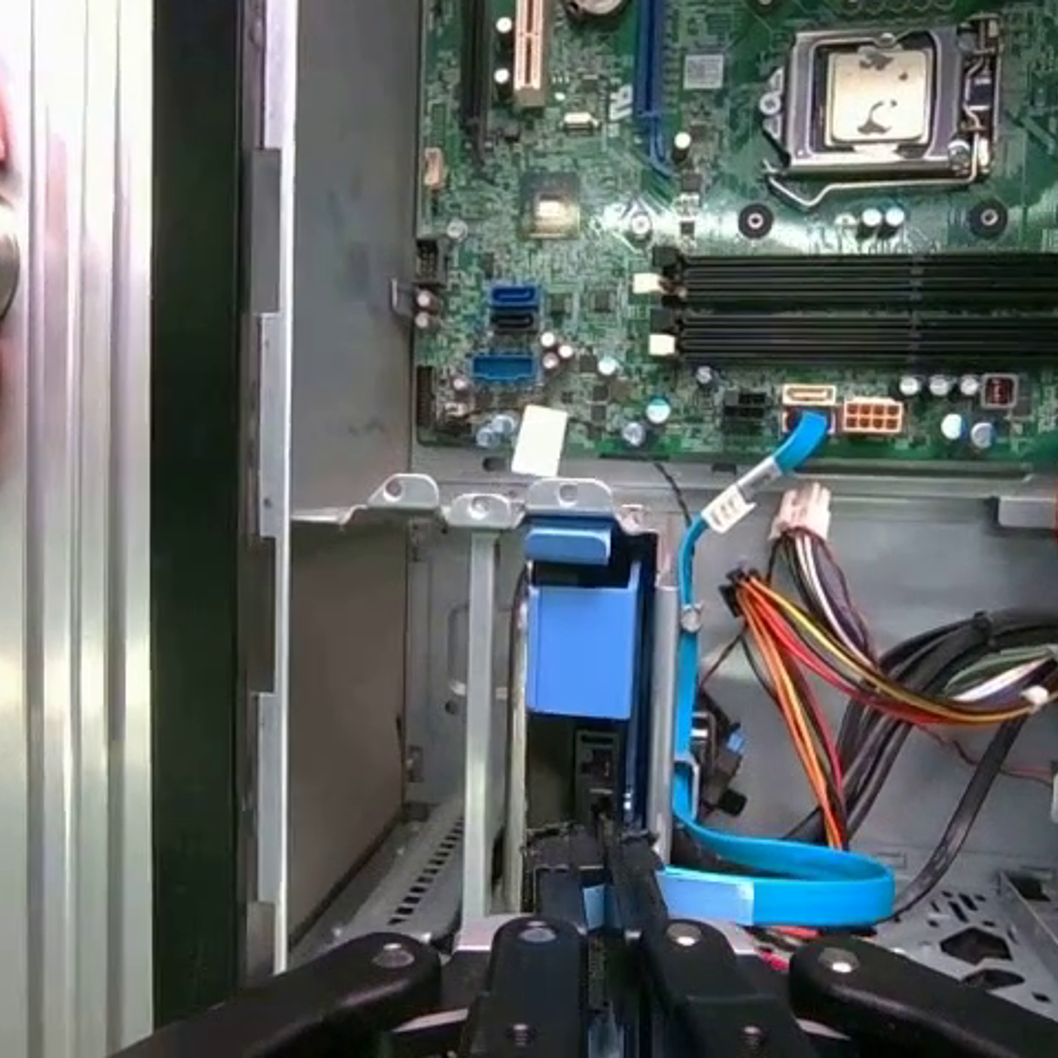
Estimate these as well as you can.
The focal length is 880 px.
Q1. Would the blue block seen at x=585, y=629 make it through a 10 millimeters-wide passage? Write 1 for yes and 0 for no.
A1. 0

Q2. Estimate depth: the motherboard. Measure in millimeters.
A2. 303 millimeters

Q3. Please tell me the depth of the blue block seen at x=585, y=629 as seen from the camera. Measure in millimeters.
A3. 177 millimeters

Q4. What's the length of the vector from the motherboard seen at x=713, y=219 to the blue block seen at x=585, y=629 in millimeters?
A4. 188 millimeters

